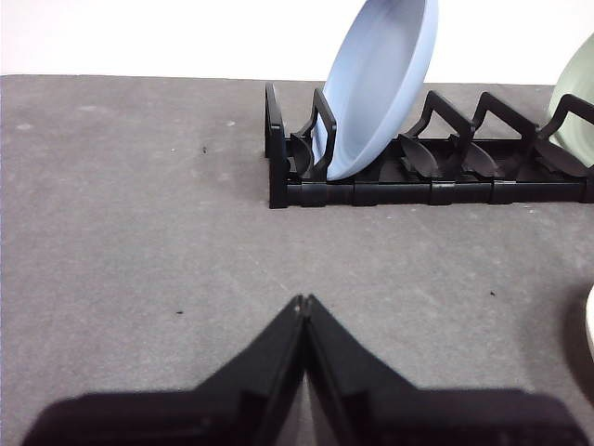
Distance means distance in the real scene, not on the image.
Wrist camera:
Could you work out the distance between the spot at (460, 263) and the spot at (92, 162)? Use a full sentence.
The distance from the spot at (460, 263) to the spot at (92, 162) is 36 cm.
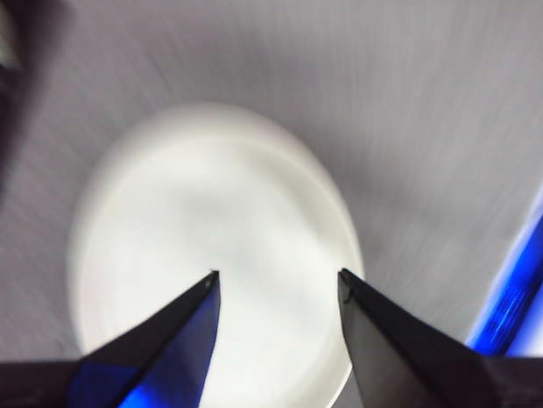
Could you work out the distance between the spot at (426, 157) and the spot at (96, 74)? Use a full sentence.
The distance from the spot at (426, 157) to the spot at (96, 74) is 26 cm.
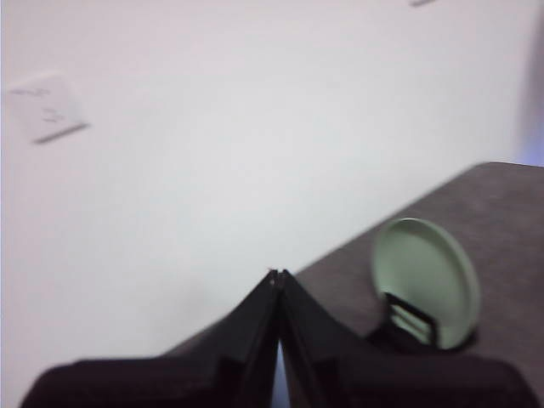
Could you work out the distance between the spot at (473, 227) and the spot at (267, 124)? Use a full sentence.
The distance from the spot at (473, 227) to the spot at (267, 124) is 50 cm.
